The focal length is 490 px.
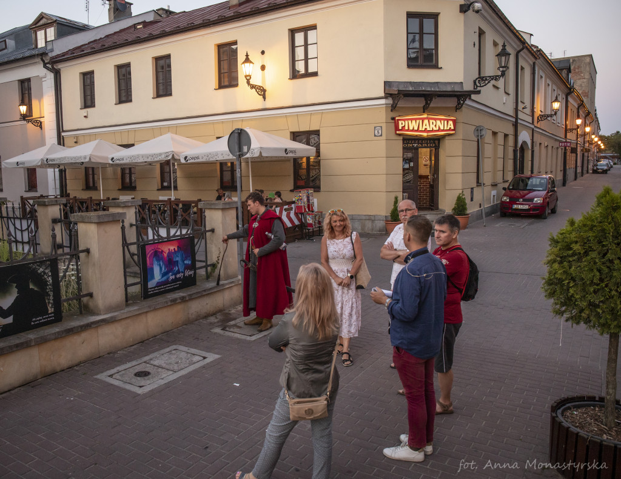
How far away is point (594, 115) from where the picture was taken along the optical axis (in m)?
79.8

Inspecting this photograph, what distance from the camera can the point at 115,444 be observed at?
4074mm

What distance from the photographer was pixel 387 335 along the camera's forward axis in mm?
6777

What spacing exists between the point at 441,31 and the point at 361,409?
1449 cm

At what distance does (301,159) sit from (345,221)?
12133 mm

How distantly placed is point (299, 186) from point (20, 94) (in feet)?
57.2

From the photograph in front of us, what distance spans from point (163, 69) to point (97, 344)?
17298 millimetres

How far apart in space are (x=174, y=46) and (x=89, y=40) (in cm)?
785

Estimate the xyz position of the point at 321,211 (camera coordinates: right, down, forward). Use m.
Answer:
(0.36, -0.95, 16.86)

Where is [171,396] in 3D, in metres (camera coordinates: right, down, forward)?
(-1.39, 1.58, 4.94)

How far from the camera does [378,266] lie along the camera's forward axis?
11.4m

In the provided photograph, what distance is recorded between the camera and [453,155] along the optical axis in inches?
659

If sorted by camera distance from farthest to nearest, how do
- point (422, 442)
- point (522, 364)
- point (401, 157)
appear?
point (401, 157) → point (522, 364) → point (422, 442)

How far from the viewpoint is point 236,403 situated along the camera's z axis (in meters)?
4.79

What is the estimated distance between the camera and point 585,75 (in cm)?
6800

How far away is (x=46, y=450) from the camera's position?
13.0ft

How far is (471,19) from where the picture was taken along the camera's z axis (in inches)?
655

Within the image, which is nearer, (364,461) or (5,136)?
(364,461)

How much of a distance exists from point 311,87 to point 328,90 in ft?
2.28

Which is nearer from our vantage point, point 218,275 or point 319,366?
point 319,366

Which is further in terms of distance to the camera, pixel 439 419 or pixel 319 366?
pixel 439 419

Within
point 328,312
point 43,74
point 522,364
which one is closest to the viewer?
point 328,312

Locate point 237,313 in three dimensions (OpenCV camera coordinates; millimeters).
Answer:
(-1161, 1175, 7855)
